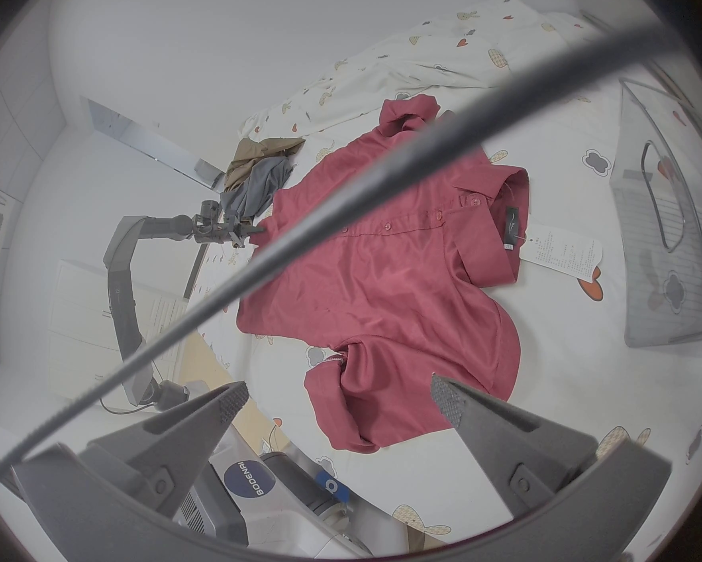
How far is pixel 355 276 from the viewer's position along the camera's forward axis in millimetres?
332

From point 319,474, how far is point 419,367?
0.411 meters

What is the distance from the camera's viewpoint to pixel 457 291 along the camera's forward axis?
8.10 inches

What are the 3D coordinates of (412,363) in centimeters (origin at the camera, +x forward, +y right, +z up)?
(22.4, 7.1, -9.4)

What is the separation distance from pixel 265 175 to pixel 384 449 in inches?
30.52

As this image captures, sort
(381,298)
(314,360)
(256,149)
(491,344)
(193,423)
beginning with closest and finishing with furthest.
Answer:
(193,423) → (491,344) → (381,298) → (314,360) → (256,149)

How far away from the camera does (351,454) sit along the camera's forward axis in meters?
0.244

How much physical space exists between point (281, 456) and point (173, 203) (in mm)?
3687

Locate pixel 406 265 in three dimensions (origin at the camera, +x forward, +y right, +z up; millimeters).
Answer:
(271, 73, 20)

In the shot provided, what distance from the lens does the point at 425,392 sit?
8.12 inches

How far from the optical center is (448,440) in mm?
186

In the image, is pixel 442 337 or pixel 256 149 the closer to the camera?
pixel 442 337

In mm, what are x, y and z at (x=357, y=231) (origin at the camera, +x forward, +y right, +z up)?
(361, 13, 87)

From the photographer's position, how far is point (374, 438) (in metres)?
0.211

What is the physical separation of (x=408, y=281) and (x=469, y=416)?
20.4cm

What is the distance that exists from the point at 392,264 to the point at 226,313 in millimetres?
605

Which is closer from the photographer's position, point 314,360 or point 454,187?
point 454,187

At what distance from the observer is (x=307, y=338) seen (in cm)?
34.1

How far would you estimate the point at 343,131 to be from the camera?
551 millimetres

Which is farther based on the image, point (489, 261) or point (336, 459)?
point (336, 459)

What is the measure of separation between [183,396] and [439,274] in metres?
0.607

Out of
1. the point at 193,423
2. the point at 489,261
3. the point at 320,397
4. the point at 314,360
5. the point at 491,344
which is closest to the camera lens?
the point at 193,423

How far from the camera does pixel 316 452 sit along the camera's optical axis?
0.276 m
